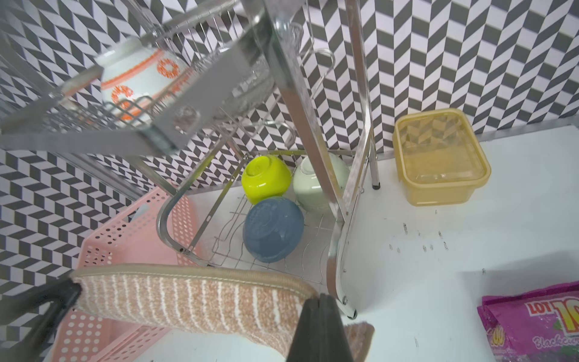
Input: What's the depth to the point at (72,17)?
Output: 0.345 m.
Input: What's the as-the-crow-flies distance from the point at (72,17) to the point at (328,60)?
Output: 0.441 m.
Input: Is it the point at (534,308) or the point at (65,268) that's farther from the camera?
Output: The point at (65,268).
